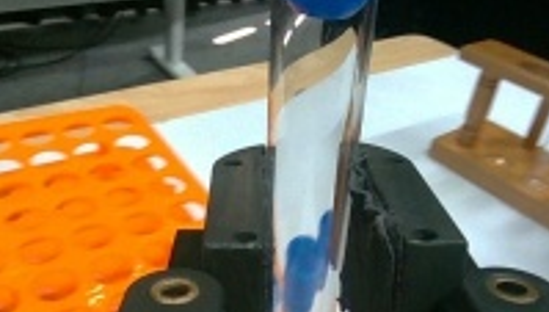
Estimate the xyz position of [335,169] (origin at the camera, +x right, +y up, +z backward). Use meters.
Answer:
(0.008, -0.002, -0.080)

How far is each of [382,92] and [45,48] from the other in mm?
1744

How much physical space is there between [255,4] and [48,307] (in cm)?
250.4

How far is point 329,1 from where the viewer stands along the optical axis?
0.222 feet

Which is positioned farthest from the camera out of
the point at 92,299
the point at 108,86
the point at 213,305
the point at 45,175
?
the point at 108,86

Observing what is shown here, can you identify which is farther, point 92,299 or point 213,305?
point 92,299

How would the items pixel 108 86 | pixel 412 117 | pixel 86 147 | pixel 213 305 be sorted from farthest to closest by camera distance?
1. pixel 108 86
2. pixel 412 117
3. pixel 86 147
4. pixel 213 305

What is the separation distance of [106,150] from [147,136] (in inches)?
1.01

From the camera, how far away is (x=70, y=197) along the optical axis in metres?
0.28

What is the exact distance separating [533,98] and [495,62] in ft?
0.64

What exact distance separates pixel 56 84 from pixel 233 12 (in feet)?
3.04

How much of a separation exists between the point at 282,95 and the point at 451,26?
140.3 centimetres

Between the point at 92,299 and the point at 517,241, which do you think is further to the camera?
the point at 517,241

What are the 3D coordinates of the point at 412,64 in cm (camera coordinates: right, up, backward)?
(14.5, 9.6, -64.2)

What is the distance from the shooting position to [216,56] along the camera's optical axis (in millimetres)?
2115

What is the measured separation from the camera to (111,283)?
23.4 cm

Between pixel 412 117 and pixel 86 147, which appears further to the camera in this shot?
pixel 412 117

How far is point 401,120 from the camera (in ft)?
1.61

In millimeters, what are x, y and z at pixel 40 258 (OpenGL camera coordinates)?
(-97, -42, -241)

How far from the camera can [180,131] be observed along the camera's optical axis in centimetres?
43.4

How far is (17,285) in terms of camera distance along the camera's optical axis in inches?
8.88

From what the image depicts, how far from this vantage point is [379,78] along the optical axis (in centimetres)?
55.7

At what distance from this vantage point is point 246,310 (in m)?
0.08
